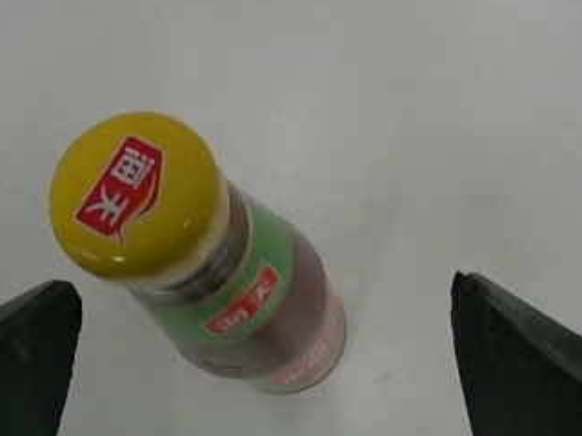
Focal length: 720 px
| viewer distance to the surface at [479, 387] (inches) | 5.1 |
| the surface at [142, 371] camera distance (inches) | 12.3 |
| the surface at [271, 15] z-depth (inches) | 14.1 |
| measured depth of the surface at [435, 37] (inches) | 13.4 |
